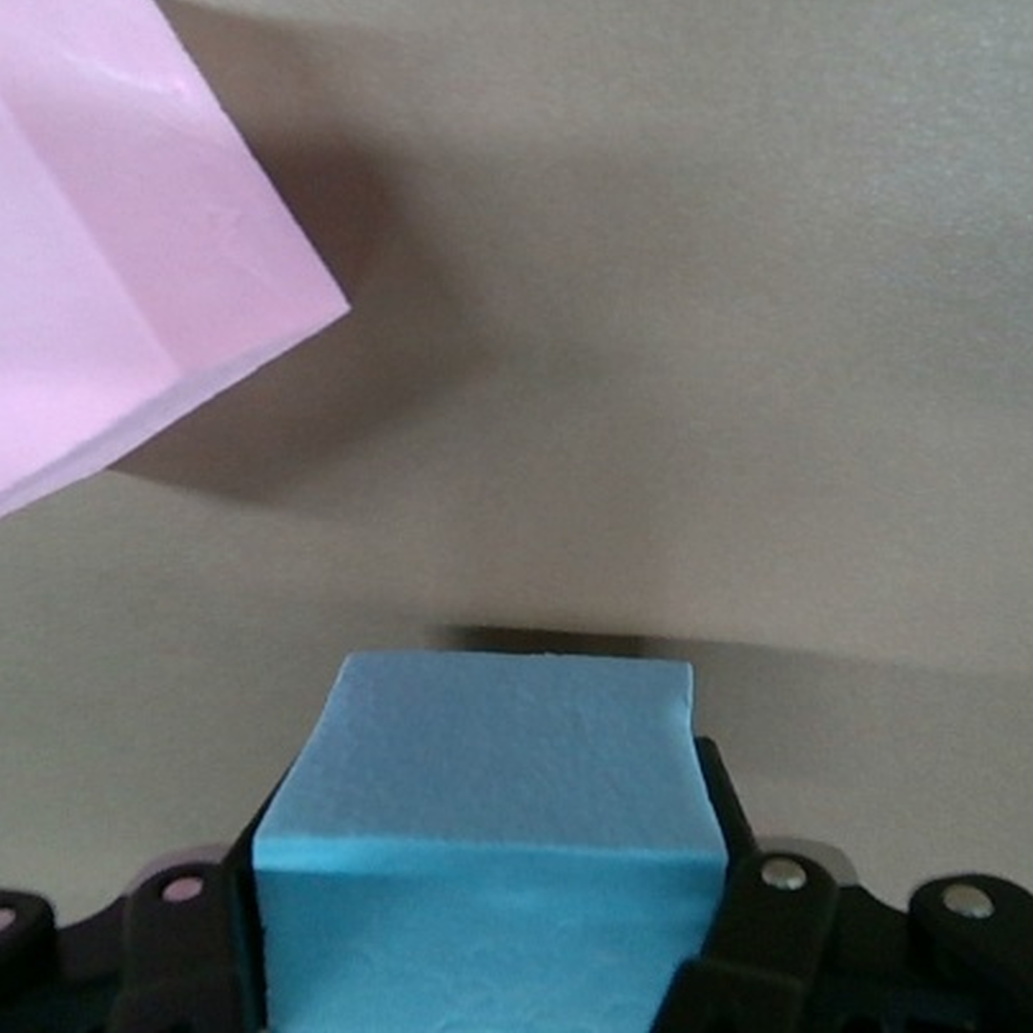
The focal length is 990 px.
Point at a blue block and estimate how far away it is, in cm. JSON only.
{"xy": [492, 855], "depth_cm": 11.9}
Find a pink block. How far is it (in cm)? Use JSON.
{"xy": [24, 246], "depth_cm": 11.4}
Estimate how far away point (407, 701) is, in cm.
15.3
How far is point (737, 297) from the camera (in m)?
0.17
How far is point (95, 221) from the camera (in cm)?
11.7
